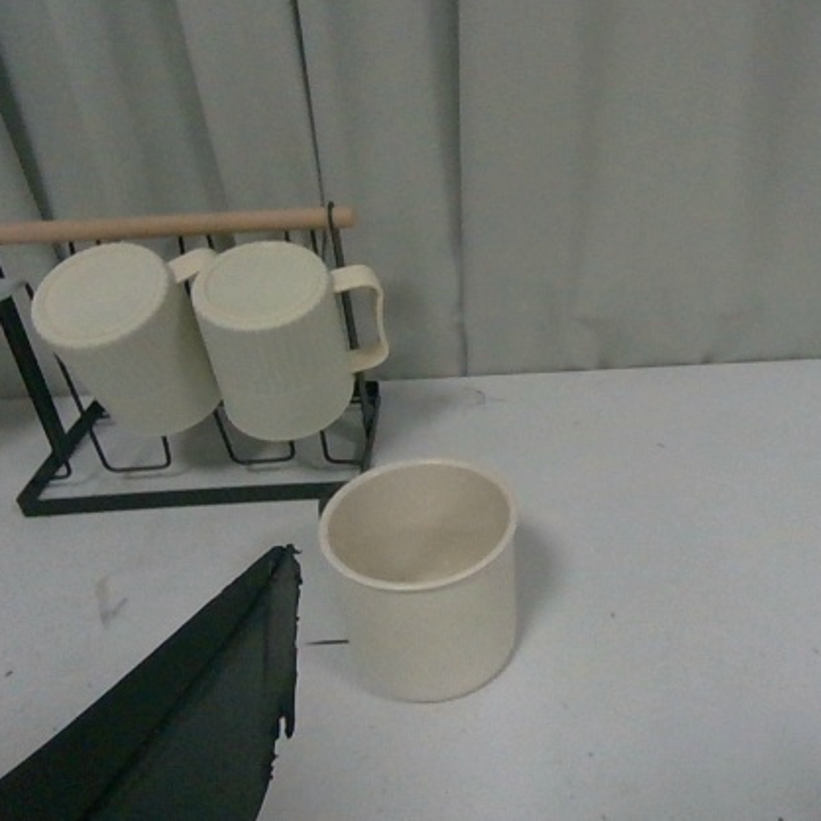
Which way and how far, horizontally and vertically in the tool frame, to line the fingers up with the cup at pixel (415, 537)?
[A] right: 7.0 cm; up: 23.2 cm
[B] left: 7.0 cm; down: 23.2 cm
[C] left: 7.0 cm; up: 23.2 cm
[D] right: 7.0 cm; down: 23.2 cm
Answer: [B]
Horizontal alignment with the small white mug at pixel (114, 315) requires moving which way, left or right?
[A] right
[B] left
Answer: [B]
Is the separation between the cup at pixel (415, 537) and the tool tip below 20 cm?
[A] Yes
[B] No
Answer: [B]
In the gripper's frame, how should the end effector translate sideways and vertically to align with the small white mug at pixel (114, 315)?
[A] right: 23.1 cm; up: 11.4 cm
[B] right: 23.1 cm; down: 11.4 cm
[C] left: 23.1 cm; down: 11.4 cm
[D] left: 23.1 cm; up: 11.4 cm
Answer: [C]
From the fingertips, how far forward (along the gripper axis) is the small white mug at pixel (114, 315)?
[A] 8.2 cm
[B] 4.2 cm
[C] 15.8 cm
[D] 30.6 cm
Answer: [D]
